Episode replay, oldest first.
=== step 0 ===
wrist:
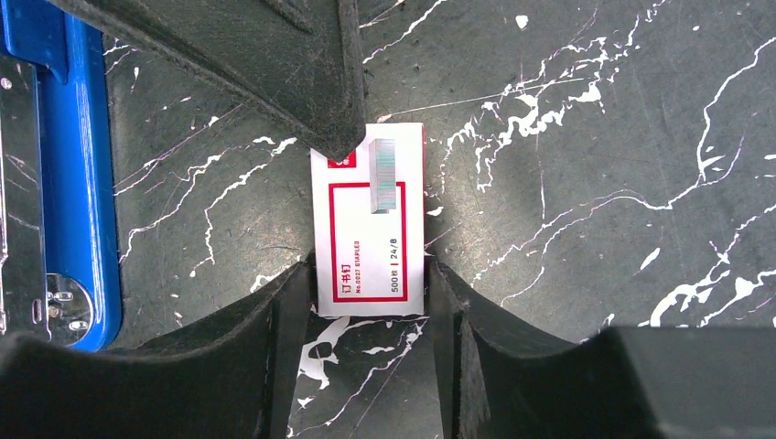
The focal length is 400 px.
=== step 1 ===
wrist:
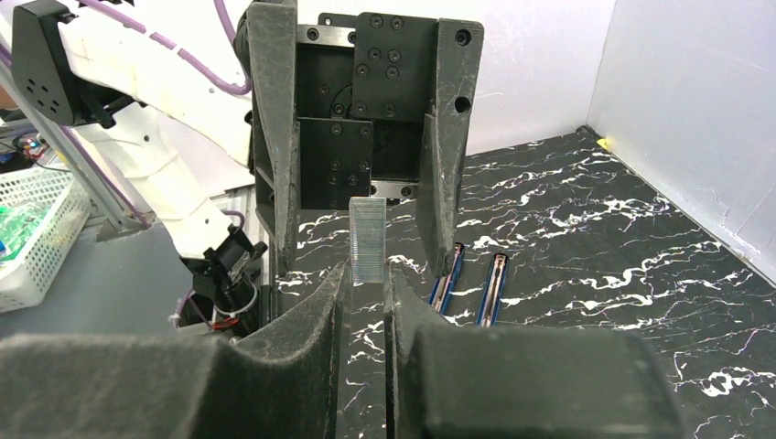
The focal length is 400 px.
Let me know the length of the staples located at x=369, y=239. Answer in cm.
3.2 cm

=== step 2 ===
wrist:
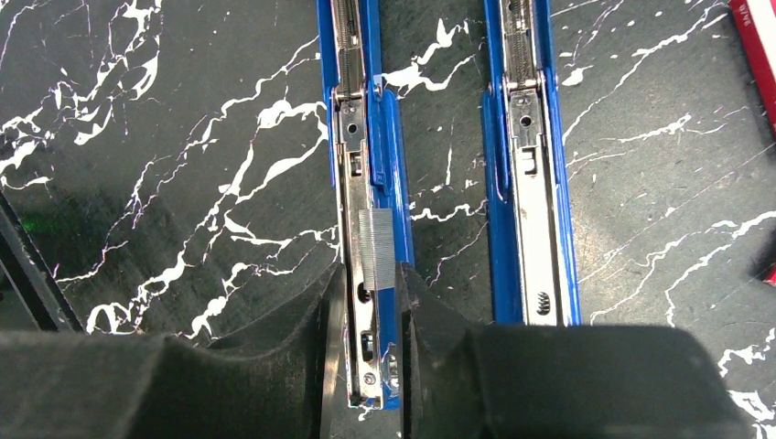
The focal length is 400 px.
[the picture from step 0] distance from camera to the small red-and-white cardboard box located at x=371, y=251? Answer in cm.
14.1 cm

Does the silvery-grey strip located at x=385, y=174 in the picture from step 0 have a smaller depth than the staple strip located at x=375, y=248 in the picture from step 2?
Yes

